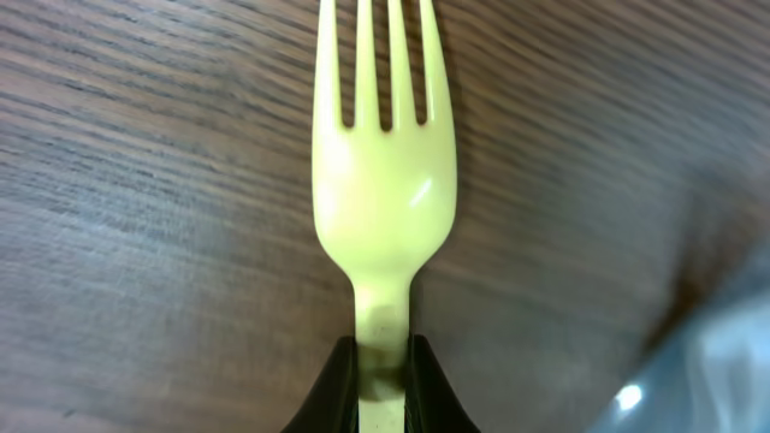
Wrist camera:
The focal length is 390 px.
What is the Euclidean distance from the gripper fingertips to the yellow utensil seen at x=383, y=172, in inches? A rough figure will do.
roughly 2 inches

